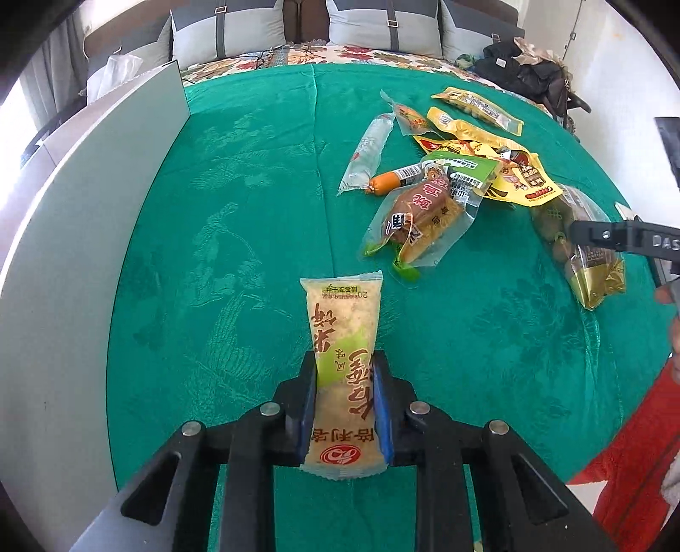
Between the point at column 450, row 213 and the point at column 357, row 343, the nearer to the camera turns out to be the point at column 357, row 343.
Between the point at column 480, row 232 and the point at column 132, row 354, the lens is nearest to the point at column 132, row 354.
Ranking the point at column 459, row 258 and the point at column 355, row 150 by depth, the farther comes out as the point at column 355, row 150.
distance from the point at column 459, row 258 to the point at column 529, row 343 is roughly 8.0 centimetres
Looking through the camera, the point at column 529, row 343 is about 14.5 centimetres away.
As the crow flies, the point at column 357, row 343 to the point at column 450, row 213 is 10.9 centimetres.
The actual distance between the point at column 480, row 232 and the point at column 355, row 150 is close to 12.5 centimetres.
